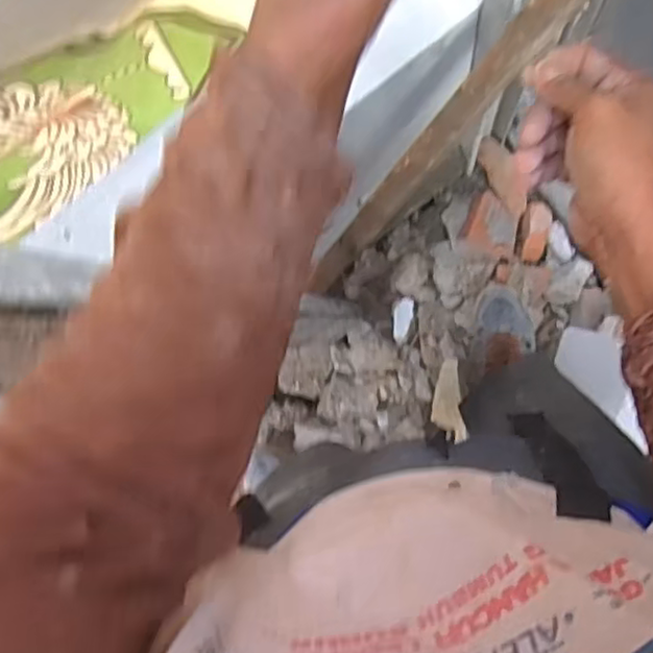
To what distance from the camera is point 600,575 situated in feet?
1.07

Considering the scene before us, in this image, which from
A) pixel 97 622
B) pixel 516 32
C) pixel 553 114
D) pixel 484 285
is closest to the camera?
pixel 97 622

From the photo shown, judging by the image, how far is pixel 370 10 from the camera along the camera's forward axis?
242mm

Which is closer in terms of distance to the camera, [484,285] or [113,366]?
[113,366]

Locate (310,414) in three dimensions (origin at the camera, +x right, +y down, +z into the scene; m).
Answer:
(-0.026, 0.178, 1.475)

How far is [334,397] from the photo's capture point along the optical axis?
4.778ft

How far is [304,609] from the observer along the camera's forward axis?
364 millimetres

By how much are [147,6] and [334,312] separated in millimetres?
481

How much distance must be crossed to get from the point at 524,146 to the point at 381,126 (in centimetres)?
39.0

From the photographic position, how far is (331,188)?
27.4cm

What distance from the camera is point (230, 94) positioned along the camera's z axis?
9.48 inches

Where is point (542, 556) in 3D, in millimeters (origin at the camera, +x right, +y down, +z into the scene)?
(100, 105, 317)

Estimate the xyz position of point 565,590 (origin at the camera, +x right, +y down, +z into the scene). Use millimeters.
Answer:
(104, 114, 300)

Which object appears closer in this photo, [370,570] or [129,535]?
[129,535]

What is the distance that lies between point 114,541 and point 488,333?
111.2cm

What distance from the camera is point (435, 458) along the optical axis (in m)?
0.51

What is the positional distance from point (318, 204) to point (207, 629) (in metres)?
0.17

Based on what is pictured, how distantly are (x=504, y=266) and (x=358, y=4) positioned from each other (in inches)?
46.75

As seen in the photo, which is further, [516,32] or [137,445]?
[516,32]

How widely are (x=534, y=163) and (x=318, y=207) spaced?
0.618ft

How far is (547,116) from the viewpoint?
1.319 feet

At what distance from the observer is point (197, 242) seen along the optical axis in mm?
253

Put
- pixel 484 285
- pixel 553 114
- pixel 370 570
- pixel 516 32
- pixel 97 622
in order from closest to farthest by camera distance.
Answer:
pixel 97 622, pixel 370 570, pixel 553 114, pixel 516 32, pixel 484 285
